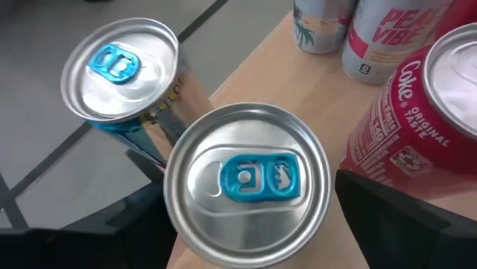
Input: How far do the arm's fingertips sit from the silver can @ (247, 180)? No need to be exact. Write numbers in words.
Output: Thirty-two millimetres
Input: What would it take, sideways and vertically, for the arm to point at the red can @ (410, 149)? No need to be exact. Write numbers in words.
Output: Right: sixty-four millimetres / up: fifteen millimetres
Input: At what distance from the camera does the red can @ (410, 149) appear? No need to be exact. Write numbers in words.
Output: One hundred four millimetres
